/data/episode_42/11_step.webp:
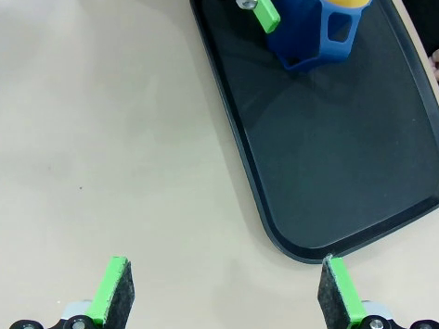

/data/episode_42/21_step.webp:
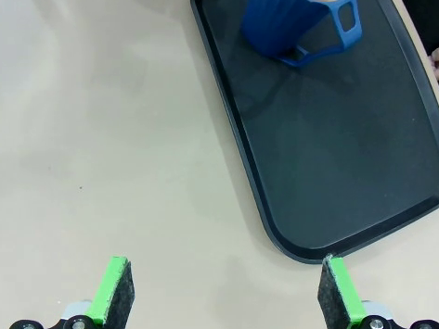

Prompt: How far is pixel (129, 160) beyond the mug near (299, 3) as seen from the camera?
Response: 7.6 cm.

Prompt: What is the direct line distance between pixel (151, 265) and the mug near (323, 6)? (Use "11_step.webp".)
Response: 26.6 cm.

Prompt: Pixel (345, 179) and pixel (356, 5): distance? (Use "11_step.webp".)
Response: 17.6 cm.

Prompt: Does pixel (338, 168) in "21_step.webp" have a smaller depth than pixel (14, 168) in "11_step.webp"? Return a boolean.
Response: False

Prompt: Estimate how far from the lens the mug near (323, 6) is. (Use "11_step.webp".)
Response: 23.0 cm.

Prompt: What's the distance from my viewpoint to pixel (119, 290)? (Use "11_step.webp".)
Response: 11.1 cm.

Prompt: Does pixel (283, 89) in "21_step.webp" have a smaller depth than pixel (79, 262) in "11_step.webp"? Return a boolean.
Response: False

